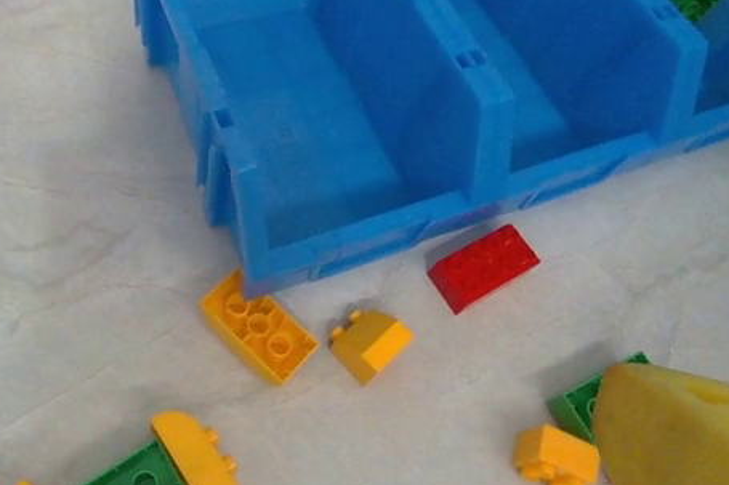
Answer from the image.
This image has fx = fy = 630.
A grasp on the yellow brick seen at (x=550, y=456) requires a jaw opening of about 2.8 cm.
